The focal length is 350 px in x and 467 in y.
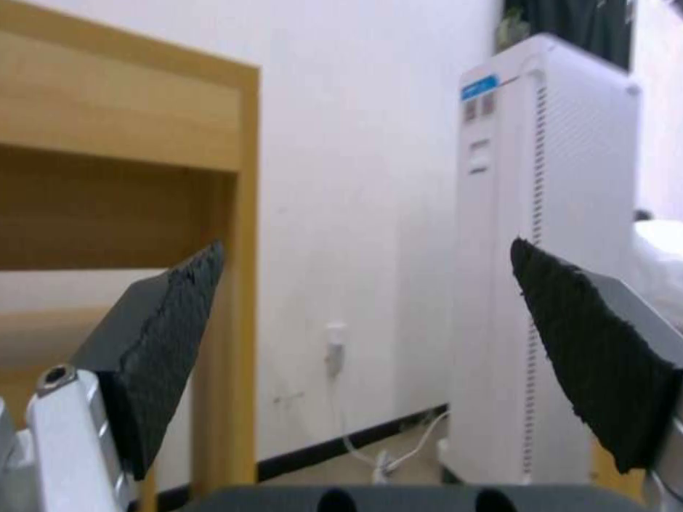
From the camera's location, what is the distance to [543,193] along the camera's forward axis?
0.90m

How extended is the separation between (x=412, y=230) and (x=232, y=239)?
1155mm

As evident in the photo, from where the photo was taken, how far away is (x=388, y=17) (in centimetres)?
140.1

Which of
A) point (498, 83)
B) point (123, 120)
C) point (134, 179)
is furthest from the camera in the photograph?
point (498, 83)

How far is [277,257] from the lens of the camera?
3.965 feet

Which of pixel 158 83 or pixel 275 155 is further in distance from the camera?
pixel 275 155

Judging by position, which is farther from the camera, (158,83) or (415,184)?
(415,184)

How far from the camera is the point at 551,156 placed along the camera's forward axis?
90.6 centimetres

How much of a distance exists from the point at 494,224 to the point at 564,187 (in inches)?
7.42

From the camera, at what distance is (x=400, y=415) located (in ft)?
4.93

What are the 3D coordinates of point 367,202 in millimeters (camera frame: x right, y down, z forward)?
(100, -160, 1385)

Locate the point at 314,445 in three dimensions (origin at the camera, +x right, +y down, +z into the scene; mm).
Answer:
(-99, 525, 1303)

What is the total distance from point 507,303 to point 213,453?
797mm

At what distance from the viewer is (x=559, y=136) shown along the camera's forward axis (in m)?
0.92

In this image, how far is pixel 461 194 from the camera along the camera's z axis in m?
1.09

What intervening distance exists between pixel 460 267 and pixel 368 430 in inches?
25.76

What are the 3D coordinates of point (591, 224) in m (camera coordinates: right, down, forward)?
(0.723, -0.070, 1.008)

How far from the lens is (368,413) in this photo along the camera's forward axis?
141.6 cm

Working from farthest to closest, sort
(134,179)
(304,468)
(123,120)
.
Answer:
(304,468), (134,179), (123,120)

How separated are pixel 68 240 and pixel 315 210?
0.88m

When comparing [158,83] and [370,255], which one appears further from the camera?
[370,255]

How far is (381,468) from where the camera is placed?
126.3cm

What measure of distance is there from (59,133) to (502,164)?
97.0cm
